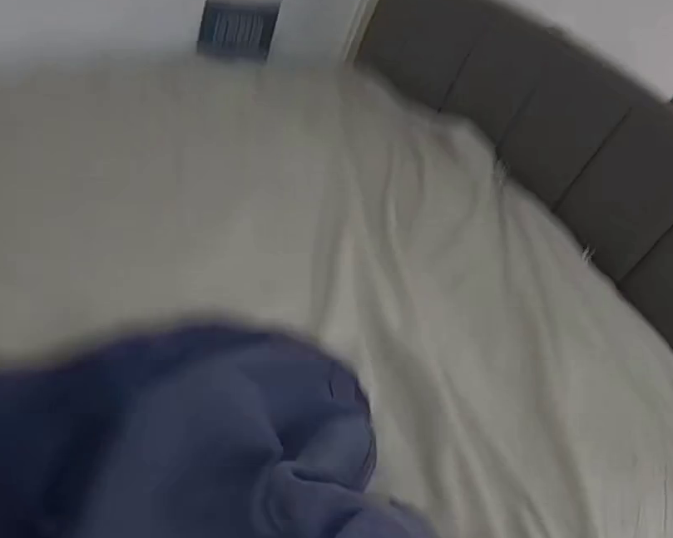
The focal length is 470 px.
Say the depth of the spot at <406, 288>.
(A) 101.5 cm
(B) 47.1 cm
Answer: (B) 47.1 cm
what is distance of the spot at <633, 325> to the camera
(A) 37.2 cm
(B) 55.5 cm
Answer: (B) 55.5 cm
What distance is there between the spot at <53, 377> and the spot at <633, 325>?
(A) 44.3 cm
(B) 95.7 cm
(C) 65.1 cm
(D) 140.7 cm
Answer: (C) 65.1 cm
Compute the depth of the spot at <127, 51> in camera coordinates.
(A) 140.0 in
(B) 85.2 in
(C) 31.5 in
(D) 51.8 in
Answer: (C) 31.5 in
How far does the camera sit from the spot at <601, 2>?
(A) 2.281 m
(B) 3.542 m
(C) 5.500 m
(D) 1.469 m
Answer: (D) 1.469 m
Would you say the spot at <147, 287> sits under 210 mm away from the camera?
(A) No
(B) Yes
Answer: (A) No
